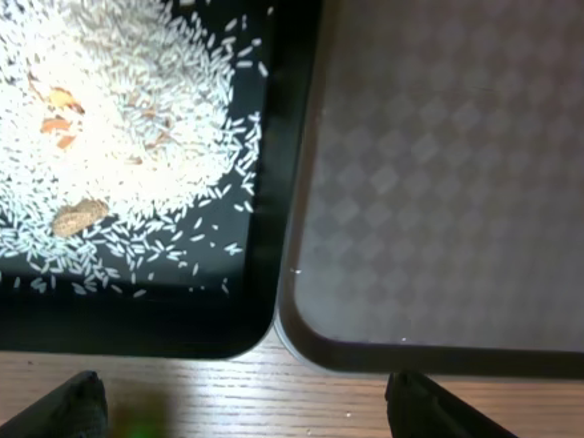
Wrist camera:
The along-axis distance from the fingertips to the brown tray near x=475, y=258 works out to 0.139 m.
To reach the brown tray near x=475, y=258, the hand has to go right.
